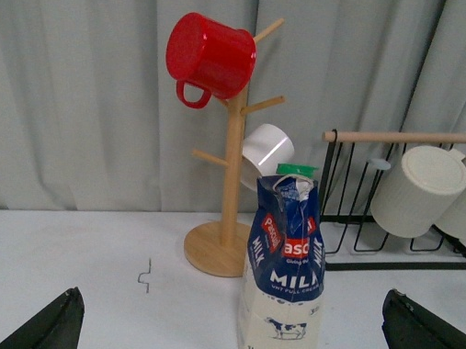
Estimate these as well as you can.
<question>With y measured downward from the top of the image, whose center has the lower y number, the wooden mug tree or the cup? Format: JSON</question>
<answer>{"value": "the cup"}</answer>
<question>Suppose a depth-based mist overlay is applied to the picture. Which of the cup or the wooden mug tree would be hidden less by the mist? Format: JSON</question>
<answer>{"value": "the cup"}</answer>
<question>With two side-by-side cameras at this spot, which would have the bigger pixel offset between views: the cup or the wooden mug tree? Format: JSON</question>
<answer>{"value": "the cup"}</answer>
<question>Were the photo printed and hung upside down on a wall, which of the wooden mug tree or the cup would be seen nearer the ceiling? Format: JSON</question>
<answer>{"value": "the wooden mug tree"}</answer>
